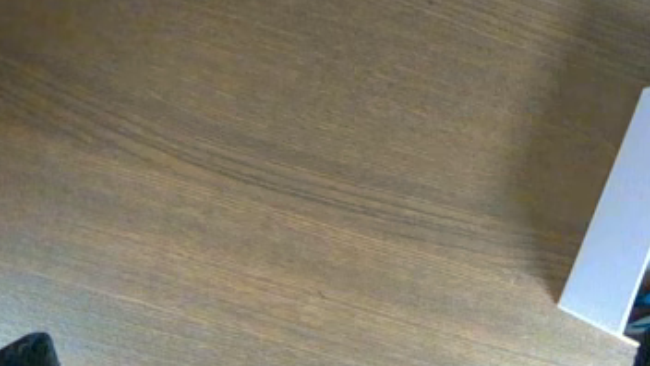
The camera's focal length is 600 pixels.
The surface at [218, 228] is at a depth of 46 cm.
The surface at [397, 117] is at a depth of 47 cm.
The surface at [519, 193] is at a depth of 47 cm.
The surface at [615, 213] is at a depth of 44 cm.
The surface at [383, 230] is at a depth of 46 cm.
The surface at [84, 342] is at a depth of 46 cm.
